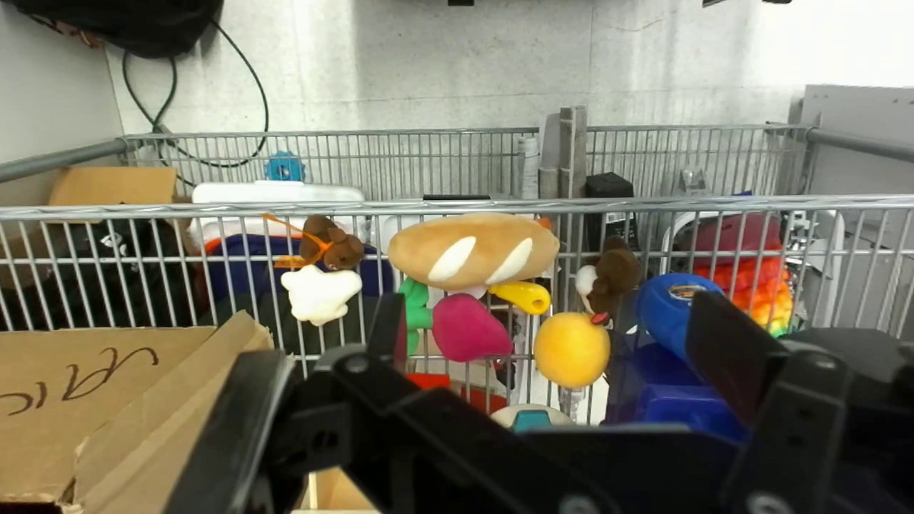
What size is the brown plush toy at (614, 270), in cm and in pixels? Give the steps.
True size ≈ 6.2 cm
Edges: (585, 308), (631, 251)
Size in pixels = √((631 − 585)² + (308 − 251)²) = 73 px
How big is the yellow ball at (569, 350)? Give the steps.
True size ≈ 6.5 cm
Edges: (533, 350), (610, 350)
Size in pixels = 610 − 533 = 77 px
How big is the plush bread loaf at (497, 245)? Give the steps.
True size ≈ 13.7 cm
Edges: (392, 264), (554, 236)
Size in pixels = √((554 − 392)² + (264 − 236)²) = 164 px
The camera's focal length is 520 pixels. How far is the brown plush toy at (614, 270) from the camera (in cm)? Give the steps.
Distance from the camera = focal length × true size ÷ size in pixels = 520 × 6.2 ÷ 73 = 44.2 cm
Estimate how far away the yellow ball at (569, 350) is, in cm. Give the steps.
Distance from the camera = focal length × true size ÷ size in pixels = 520 × 6.5 ÷ 77 = 43.9 cm
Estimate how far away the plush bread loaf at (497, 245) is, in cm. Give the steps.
Distance from the camera = focal length × true size ÷ size in pixels = 520 × 13.7 ÷ 164 = 43.4 cm
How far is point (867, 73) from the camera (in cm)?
109.1
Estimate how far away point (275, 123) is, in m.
1.131
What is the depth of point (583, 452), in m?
0.092
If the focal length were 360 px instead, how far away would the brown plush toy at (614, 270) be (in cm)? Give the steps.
Distance from the camera = focal length × true size ÷ size in pixels = 360 × 6.2 ÷ 73 = 30.6 cm
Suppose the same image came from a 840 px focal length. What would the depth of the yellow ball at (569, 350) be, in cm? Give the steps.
Distance from the camera = focal length × true size ÷ size in pixels = 840 × 6.5 ÷ 77 = 70.9 cm
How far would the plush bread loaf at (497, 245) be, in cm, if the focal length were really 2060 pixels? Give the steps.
Distance from the camera = focal length × true size ÷ size in pixels = 2060 × 13.7 ÷ 164 = 172.1 cm
